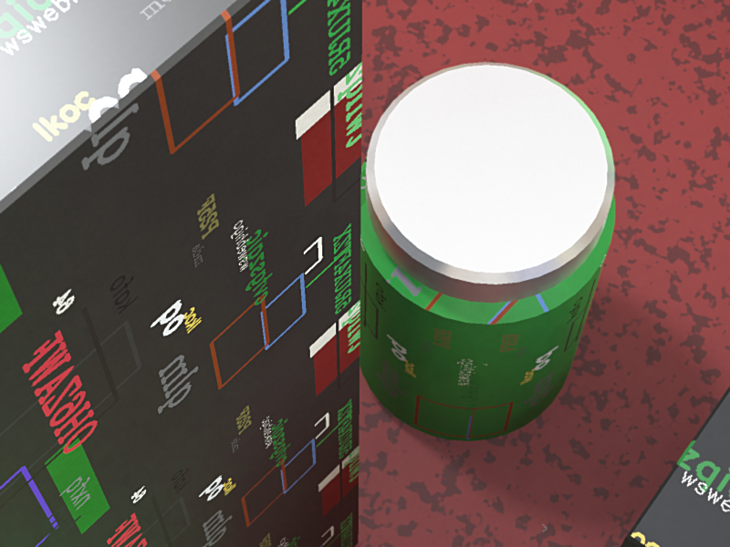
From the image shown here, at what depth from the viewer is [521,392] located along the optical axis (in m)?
0.47

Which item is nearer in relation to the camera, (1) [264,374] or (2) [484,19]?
(1) [264,374]

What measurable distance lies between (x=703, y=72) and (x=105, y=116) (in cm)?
37.6

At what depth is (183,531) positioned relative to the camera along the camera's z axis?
1.144 ft

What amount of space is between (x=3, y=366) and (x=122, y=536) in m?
0.10

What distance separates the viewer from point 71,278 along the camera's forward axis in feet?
0.74

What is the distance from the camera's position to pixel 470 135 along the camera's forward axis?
0.41 meters

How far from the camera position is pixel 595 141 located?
1.361ft

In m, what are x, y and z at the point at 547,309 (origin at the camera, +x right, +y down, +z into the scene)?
(0.043, 0.009, 0.419)

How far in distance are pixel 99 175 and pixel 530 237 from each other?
0.20 metres

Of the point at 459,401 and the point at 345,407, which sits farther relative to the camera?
the point at 459,401

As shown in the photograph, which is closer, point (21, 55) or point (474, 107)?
point (21, 55)

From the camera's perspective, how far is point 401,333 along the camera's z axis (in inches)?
17.41

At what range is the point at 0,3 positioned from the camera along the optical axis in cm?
21.1

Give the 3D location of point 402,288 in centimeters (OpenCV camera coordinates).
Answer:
(0.9, 0.4, 42.0)

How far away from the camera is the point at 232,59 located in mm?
219

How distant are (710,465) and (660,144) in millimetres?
147

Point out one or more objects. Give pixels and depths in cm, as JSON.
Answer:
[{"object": "jar", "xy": [480, 247], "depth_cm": 40.4}]
